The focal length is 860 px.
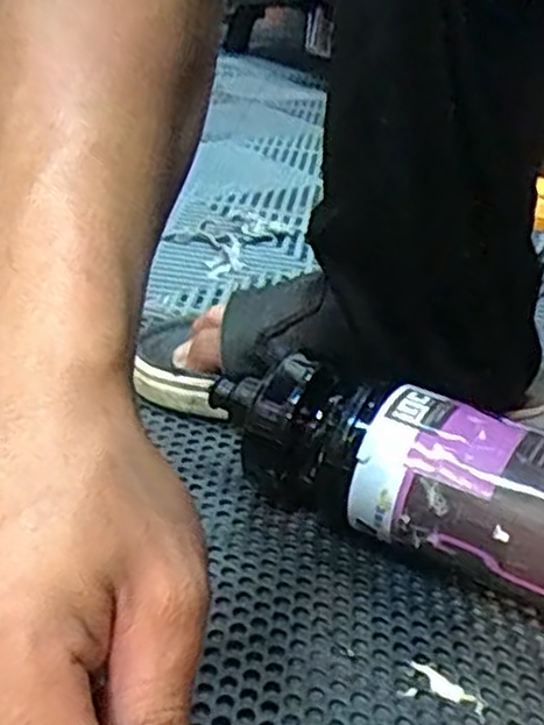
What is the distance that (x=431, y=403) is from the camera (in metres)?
0.419

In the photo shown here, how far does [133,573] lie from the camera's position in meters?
0.210

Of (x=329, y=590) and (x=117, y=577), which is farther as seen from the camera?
(x=329, y=590)

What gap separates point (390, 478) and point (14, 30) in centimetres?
23.8

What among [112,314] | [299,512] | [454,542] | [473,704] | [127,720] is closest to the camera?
[127,720]

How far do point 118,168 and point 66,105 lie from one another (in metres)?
0.026

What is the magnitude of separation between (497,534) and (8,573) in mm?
243

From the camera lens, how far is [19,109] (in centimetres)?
29.3

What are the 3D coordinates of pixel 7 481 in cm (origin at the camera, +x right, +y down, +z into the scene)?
(-6.8, 3.1, 22.1)

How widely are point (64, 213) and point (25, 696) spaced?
0.144m

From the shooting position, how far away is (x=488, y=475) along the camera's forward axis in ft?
1.264

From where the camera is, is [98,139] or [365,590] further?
[365,590]

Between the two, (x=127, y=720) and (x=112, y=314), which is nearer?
(x=127, y=720)

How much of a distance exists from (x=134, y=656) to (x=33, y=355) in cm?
9.0

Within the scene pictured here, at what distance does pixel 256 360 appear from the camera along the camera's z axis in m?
0.515

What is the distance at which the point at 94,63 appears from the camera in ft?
0.967

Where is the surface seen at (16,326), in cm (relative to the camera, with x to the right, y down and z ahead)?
(-7.4, -1.0, 25.4)

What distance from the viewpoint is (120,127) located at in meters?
0.291

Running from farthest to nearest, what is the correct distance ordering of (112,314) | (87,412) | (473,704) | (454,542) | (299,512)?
(299,512) → (454,542) → (473,704) → (112,314) → (87,412)

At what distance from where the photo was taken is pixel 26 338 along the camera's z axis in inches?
9.85

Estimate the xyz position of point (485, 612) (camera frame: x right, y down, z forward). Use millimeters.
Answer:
(104, 122, 404)

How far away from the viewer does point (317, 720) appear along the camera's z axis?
1.109ft
